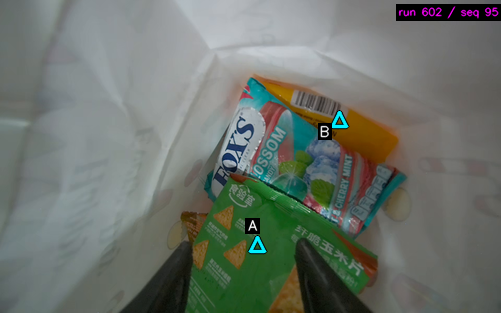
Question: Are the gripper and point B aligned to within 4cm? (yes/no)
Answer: no

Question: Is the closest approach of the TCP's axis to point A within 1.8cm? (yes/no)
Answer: no

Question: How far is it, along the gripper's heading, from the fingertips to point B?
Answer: 7.9cm

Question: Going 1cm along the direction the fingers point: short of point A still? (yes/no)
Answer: yes

